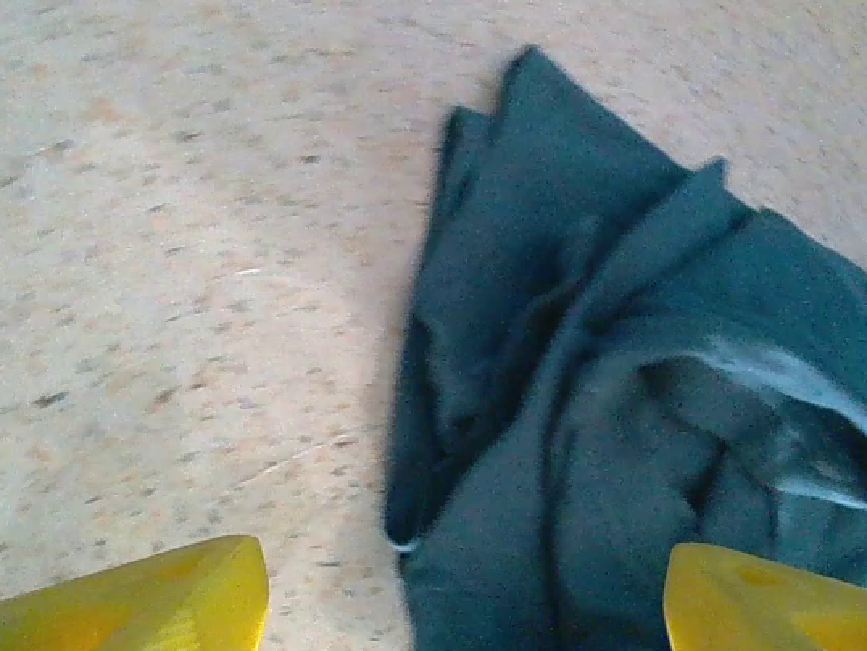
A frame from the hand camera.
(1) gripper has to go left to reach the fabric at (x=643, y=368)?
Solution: No.
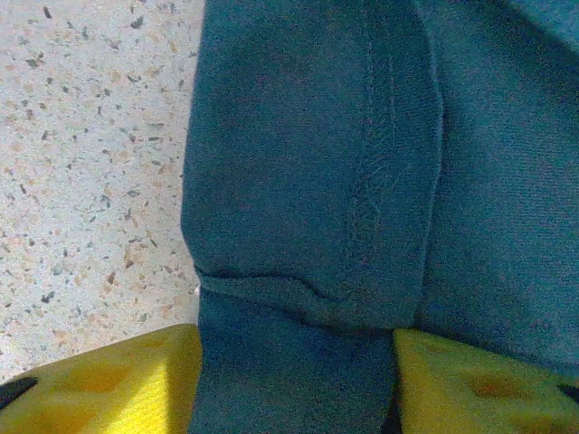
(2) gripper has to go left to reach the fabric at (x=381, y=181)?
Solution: No.
